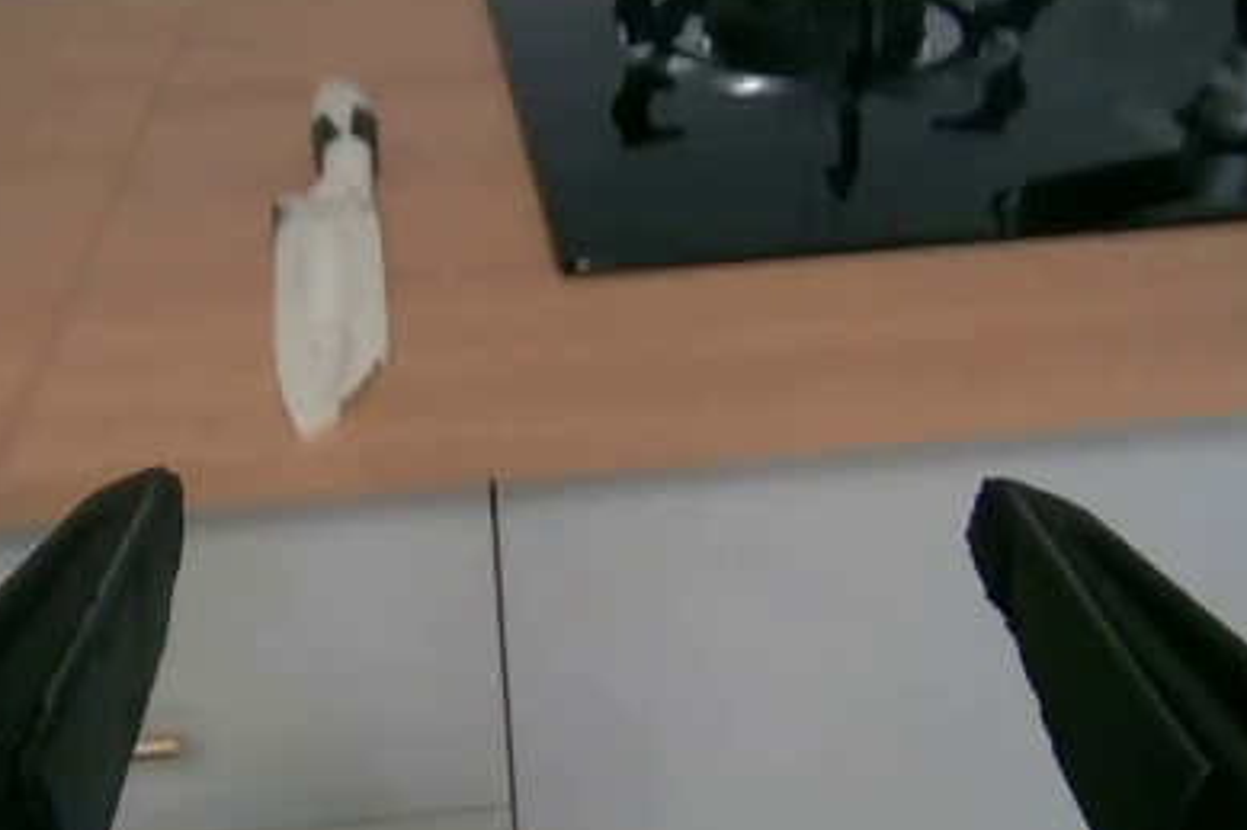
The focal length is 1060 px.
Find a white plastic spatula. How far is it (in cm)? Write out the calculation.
Pixel: (331, 238)
Edges: (277, 259), (379, 259)
Size in pixels = 379 − 277 = 102 px
Real size ≈ 4.0 cm
Distance from the camera = focal length × real size / size in pixels = 1060 × 4.0 / 102 = 41.6 cm
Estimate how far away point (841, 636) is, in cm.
49.3
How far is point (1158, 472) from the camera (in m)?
0.420
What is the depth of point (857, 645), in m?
0.501
